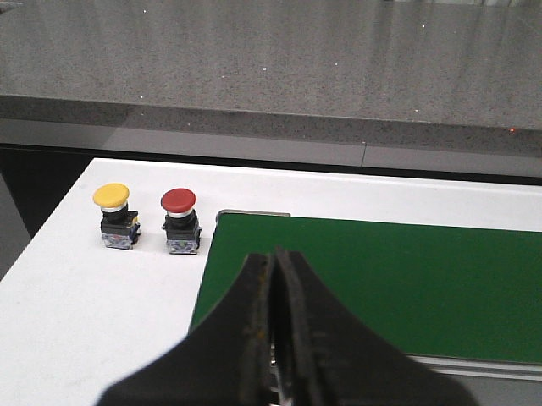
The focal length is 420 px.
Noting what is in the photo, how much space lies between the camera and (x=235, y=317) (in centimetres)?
7.8

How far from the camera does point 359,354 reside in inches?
2.46

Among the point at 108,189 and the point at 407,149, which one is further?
the point at 407,149

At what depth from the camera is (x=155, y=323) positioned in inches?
16.70

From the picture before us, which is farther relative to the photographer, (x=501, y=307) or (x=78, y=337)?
(x=78, y=337)

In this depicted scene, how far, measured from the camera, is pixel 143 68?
0.694 metres

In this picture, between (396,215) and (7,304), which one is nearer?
(7,304)

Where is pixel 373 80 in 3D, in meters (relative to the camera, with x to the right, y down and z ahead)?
(0.164, -0.169, 0.674)

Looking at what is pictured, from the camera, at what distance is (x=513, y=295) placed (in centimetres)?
37.1

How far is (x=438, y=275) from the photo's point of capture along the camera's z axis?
38.9 centimetres

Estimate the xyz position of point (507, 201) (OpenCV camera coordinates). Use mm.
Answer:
(329, 22, 588)

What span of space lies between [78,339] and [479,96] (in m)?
0.619

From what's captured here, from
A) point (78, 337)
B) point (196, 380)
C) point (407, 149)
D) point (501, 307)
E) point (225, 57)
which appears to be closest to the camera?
point (196, 380)

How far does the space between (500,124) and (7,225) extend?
84.1 cm

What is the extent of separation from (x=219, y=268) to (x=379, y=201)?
0.283 m

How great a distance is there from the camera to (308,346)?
0.218ft

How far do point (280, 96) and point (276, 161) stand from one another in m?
0.098

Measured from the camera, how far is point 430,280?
0.383m

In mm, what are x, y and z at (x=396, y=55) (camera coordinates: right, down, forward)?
(227, -237, 764)

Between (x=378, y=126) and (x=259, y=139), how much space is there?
0.170 m

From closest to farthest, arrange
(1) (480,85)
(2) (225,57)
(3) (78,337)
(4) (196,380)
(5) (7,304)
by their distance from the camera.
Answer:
(4) (196,380) → (3) (78,337) → (5) (7,304) → (1) (480,85) → (2) (225,57)

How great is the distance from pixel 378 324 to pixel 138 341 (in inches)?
8.98

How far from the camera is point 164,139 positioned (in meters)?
0.632
